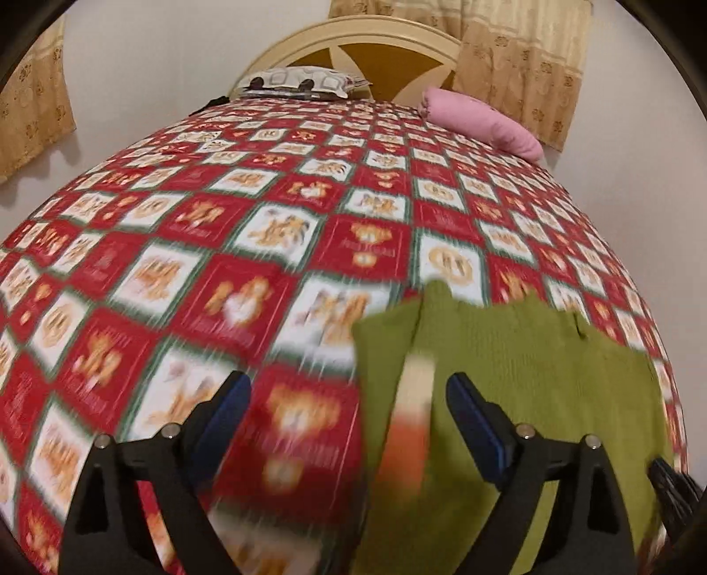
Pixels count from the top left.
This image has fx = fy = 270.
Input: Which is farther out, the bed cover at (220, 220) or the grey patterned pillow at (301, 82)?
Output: grey patterned pillow
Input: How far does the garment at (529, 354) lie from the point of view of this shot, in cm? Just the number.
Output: 19.6
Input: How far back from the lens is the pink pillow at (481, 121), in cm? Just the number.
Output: 78.0
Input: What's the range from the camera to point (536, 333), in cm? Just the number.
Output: 21.1
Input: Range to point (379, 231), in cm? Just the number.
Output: 28.2
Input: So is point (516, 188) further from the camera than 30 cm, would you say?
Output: Yes
